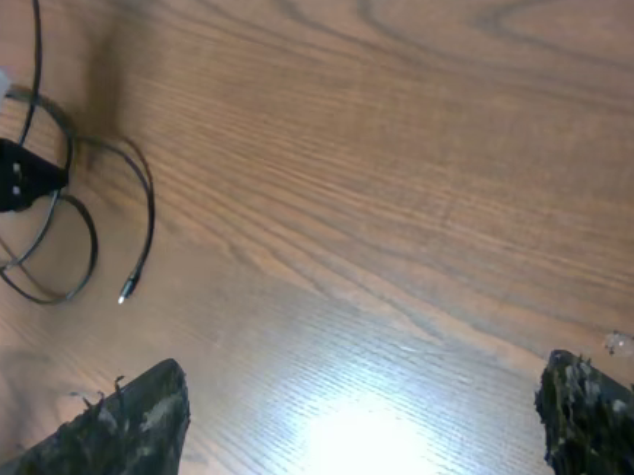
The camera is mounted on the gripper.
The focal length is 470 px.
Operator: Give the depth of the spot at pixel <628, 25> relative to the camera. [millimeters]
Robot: 305 mm
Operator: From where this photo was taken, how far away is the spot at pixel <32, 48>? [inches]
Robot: 23.4 in
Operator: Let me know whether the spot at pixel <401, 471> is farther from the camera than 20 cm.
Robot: Yes
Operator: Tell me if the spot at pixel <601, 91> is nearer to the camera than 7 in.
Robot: No
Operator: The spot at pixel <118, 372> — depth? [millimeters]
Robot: 491 mm
